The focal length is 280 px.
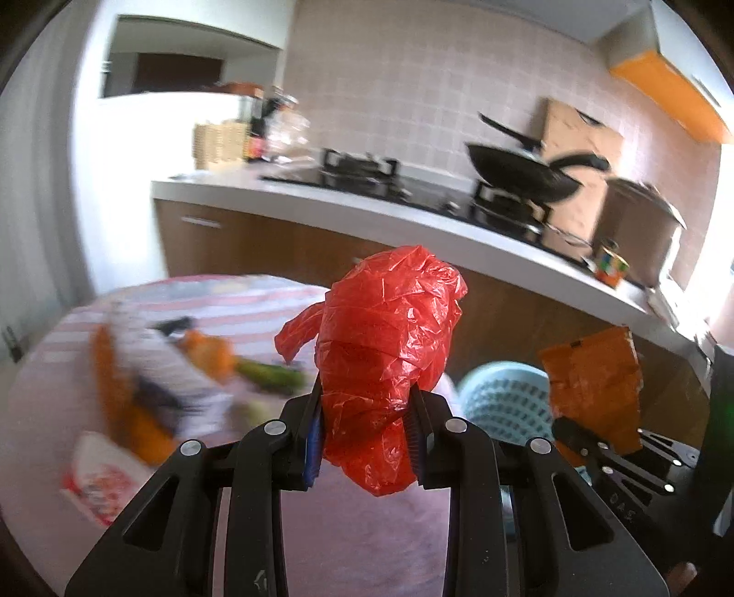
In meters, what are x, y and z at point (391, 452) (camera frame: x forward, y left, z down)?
(0.097, -0.009, 0.056)

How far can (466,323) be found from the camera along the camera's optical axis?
1.614 ft

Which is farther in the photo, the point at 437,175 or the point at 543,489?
the point at 437,175

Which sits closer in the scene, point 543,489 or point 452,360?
point 543,489

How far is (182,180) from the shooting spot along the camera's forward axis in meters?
0.535

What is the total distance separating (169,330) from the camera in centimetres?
27.1

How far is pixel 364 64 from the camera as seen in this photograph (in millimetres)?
745

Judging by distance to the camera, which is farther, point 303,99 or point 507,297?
point 303,99

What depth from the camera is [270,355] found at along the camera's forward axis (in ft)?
0.974

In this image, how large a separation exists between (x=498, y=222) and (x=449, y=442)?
552mm

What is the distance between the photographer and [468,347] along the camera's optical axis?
1.694 feet

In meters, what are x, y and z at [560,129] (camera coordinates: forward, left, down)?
(0.629, -0.629, -0.569)

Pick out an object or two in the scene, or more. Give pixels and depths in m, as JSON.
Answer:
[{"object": "crumpled red plastic bag", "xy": [386, 349], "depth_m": 0.097}]

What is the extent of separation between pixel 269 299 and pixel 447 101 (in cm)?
86.9

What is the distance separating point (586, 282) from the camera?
0.366 m

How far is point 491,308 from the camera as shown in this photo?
46.1 centimetres

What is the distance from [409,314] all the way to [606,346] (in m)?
0.181

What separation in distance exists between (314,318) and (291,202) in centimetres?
39.1
